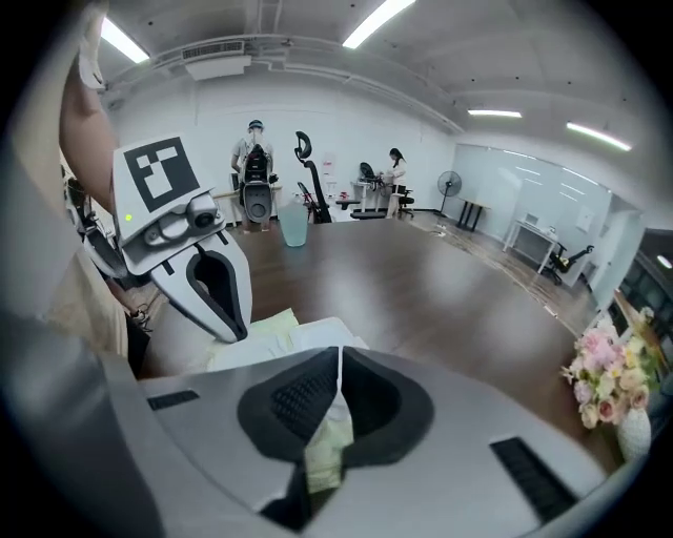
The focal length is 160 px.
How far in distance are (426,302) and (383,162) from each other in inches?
158.41

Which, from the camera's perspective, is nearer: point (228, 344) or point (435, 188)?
point (228, 344)

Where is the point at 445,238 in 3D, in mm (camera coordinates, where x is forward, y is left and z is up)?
(2823, -2117, 616)

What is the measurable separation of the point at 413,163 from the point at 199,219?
15.912ft

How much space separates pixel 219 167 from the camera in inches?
84.74

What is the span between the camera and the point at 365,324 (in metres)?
0.228

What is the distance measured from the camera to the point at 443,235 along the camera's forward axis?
2904 mm

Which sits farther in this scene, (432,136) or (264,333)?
(432,136)

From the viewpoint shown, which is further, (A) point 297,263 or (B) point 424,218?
(B) point 424,218

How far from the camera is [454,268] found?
14.56 inches

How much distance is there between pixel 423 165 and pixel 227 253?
5.118 metres

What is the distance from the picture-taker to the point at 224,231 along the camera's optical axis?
150 millimetres

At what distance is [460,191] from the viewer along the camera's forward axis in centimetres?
382.9

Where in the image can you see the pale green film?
(328, 442)

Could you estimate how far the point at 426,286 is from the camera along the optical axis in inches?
12.03

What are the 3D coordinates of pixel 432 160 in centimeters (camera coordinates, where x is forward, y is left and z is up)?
(364.8, -265.9, 311.8)

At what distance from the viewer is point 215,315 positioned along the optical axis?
0.121 meters

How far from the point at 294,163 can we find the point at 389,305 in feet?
10.809
